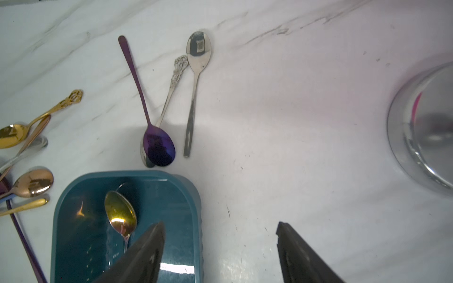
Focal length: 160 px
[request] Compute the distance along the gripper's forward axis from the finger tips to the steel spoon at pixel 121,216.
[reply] 8.1 cm
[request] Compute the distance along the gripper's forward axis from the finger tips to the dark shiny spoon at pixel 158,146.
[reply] 13.0 cm
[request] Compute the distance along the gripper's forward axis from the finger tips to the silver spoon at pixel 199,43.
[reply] 19.2 cm
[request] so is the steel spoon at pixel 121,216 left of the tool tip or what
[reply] yes
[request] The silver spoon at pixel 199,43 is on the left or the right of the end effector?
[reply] left
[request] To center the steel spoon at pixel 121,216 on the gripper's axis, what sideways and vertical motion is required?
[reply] left: 12.9 cm / down: 8.6 cm
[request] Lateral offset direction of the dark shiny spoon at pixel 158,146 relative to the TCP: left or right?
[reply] left
